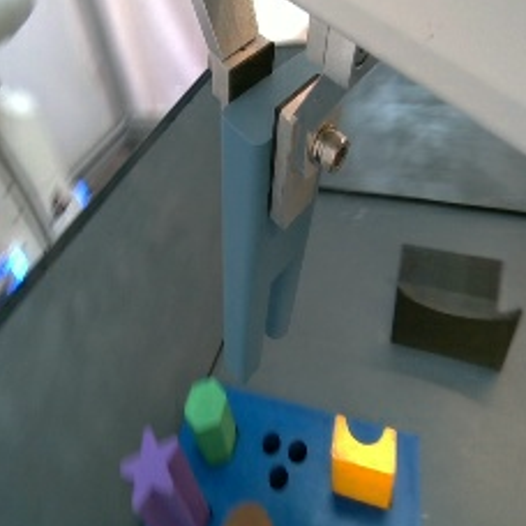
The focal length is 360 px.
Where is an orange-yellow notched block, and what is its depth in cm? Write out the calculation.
Pixel: (367, 474)
Edge pixels: (332, 458), (396, 467)
Size in pixels = √((396 − 332)² + (467 − 458)²) = 65 px
Physical size ≈ 4.8 cm
Depth = focal length × physical size / size in pixels = 360 × 4.8 / 65 = 26.6 cm
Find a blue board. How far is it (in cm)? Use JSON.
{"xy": [305, 513], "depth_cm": 31.5}
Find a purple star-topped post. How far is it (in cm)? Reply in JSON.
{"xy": [167, 497], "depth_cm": 25.0}
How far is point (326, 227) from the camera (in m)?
0.606
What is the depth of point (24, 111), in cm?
53.6
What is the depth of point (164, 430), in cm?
41.6
